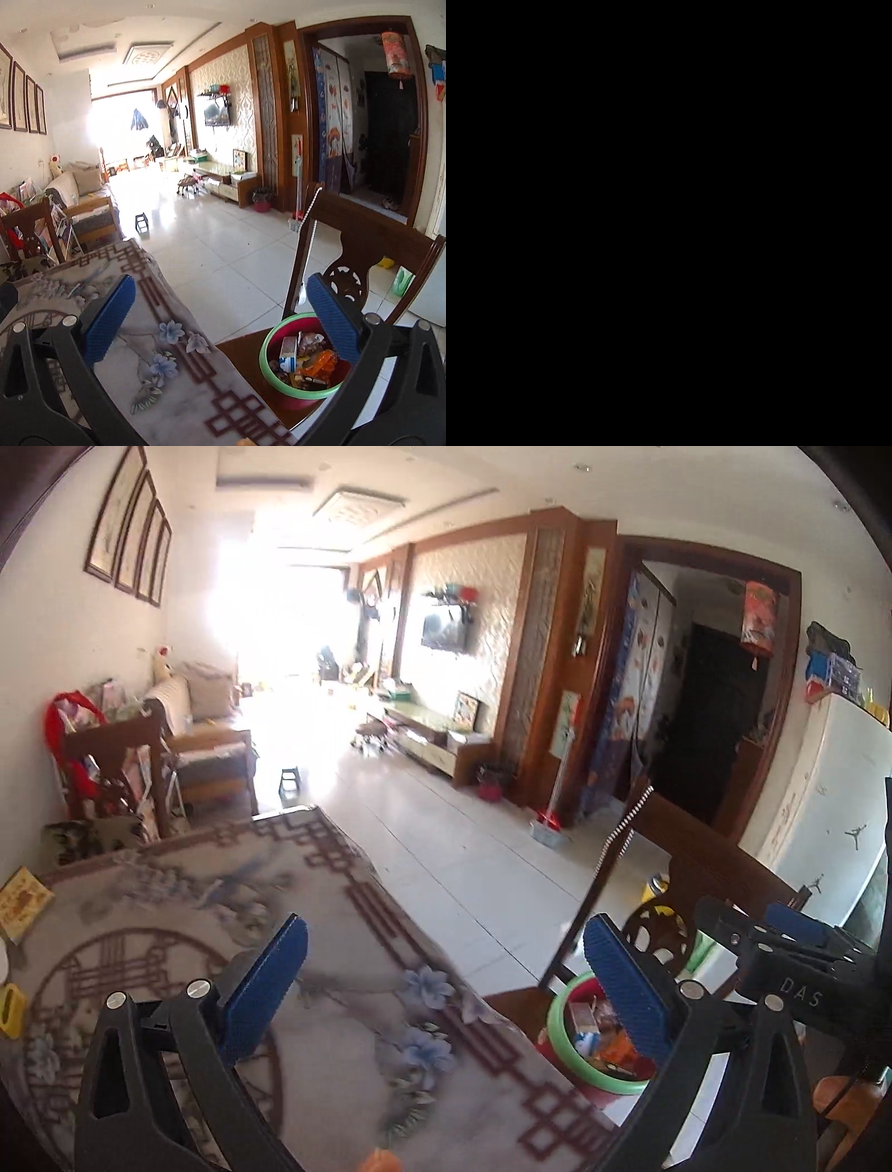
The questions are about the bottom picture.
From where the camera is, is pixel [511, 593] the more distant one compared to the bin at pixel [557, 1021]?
Yes

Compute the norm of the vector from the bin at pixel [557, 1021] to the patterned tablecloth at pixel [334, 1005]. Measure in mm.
Roughly 317 millimeters

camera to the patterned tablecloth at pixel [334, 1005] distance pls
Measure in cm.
Roughly 33.9 centimeters

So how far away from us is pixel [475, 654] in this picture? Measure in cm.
Roughly 279.3 centimeters

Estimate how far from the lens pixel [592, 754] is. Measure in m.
Roughly 2.232 meters

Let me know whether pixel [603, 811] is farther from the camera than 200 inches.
No

